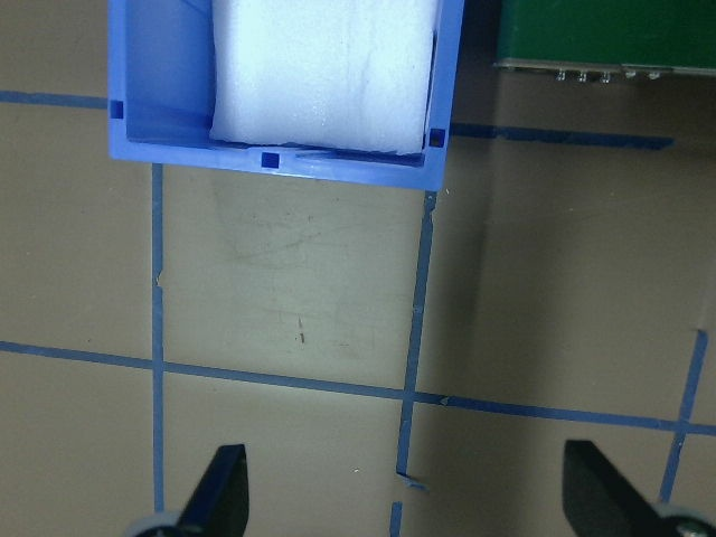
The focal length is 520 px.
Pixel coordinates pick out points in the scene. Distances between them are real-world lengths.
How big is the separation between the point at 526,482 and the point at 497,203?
261mm

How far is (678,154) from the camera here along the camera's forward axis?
0.403 m

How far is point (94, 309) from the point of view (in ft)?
1.587

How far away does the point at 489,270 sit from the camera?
438 mm

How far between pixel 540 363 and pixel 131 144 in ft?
1.189

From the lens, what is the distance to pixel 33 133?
45.3cm

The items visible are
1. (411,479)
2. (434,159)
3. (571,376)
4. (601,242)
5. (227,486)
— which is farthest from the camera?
(411,479)

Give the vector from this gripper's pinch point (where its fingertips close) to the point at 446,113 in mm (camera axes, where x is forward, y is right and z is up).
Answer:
(127, 35, 144)

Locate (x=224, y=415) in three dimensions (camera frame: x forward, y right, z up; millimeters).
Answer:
(495, -133, -142)

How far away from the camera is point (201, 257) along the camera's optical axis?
1.515ft

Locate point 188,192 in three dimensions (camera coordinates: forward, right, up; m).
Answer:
(0.450, -0.152, 0.065)

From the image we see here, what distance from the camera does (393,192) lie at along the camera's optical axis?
43.2 cm

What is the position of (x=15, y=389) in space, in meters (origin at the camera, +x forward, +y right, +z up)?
(0.512, -0.346, -0.122)

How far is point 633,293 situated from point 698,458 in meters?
0.166

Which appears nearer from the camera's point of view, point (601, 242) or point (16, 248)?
point (601, 242)

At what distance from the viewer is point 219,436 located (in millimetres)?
500

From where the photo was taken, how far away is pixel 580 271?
431mm

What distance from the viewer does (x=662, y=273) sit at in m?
0.425

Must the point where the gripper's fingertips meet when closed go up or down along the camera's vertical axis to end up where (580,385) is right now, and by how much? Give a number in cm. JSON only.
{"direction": "down", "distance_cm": 4.5}

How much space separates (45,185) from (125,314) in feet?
0.445

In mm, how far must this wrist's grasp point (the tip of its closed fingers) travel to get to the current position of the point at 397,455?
347

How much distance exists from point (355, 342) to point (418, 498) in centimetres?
16.6

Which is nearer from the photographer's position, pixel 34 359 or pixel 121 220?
pixel 121 220

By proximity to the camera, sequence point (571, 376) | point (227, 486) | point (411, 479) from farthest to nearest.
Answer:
point (411, 479)
point (571, 376)
point (227, 486)

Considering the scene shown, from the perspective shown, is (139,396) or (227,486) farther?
(139,396)

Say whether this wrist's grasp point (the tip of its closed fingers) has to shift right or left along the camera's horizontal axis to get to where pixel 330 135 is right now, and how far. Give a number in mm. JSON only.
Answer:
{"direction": "left", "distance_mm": 37}

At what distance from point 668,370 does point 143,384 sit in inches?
18.73
